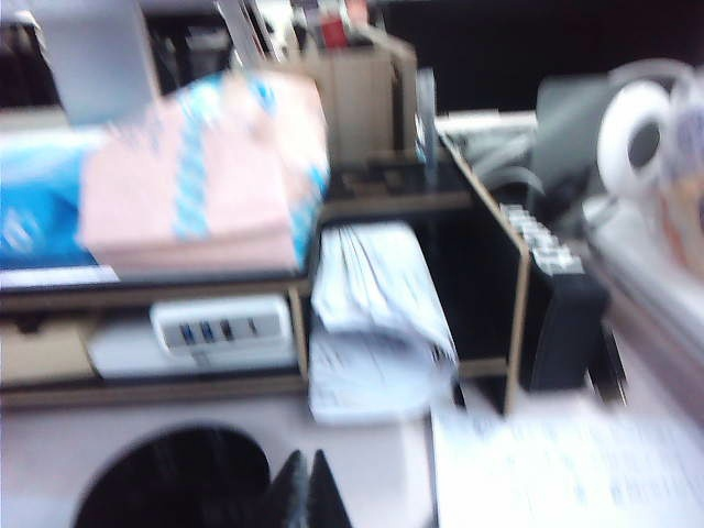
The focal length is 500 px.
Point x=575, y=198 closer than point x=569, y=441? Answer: no
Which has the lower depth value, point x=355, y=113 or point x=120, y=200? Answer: point x=120, y=200
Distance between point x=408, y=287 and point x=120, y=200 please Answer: 15.7 centimeters
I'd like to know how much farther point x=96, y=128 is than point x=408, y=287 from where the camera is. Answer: 10.9 centimeters
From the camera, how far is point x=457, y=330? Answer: 34.5 centimeters
